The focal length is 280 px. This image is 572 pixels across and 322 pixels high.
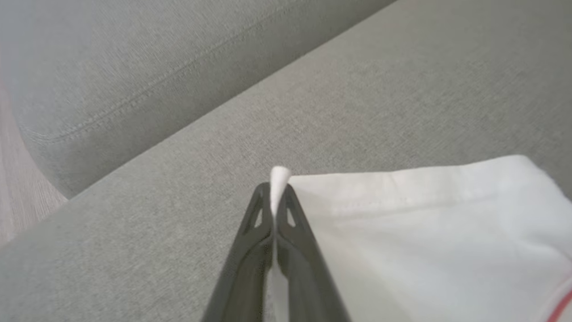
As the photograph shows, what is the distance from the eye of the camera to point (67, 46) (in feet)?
0.98

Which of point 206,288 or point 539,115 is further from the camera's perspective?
point 539,115

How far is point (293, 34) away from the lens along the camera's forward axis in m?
0.34

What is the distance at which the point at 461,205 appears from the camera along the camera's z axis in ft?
0.48

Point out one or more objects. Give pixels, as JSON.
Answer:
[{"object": "white sleeve", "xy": [420, 245]}]

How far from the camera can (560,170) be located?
0.15 m

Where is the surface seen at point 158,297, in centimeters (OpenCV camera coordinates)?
(-7.1, 7.6, 14.7)

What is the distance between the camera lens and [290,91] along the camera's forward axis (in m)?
0.22

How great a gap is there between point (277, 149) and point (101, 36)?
0.27 metres

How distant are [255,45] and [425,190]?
257 mm

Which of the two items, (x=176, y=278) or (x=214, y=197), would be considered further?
(x=214, y=197)

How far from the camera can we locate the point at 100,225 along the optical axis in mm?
181

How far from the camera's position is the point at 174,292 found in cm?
14.7

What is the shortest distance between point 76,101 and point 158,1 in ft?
0.48

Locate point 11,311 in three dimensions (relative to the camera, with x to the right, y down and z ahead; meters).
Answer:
(-0.174, 0.096, 0.158)

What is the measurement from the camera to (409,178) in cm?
15.5

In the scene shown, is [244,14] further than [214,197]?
Yes

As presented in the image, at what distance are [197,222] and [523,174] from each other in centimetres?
18.2
